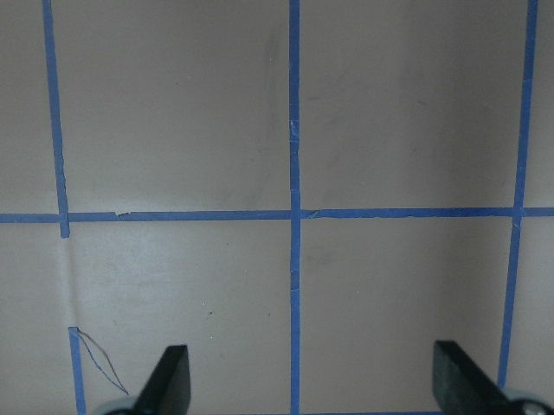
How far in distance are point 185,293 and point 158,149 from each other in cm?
15.8

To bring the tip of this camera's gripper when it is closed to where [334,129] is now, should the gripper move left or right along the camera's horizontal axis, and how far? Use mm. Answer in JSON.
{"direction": "right", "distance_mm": 46}

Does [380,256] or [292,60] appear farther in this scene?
[380,256]

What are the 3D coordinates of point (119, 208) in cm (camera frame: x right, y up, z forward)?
(-16.8, -0.1, 42.6)

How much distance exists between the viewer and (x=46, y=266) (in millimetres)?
435

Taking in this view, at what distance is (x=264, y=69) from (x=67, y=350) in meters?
0.377

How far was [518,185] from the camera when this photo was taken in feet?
1.395

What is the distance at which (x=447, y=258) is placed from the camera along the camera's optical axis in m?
0.438

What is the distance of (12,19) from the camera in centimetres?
39.4

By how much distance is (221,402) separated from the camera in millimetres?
463

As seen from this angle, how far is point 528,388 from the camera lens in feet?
1.520

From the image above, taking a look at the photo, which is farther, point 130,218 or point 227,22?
point 130,218

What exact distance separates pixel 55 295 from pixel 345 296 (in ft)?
1.044

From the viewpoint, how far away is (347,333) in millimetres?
451

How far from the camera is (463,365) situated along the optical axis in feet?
0.408

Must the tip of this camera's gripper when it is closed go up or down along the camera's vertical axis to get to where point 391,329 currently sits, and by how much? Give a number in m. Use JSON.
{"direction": "down", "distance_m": 0.079}

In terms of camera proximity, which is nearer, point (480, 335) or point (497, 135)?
point (497, 135)

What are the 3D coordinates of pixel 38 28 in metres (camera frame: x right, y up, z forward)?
(-0.238, 0.177, 0.396)

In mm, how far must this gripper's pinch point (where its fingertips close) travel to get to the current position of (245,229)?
277

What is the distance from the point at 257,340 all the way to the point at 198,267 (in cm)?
10.6

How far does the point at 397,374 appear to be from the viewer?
18.08 inches

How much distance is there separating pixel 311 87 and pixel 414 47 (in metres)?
0.110

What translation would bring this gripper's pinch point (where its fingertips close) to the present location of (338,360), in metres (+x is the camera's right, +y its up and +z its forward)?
(0.056, -0.115, 0.295)

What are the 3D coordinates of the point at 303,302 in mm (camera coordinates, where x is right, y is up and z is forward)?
(27, -104, 444)

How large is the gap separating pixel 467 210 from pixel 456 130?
85mm
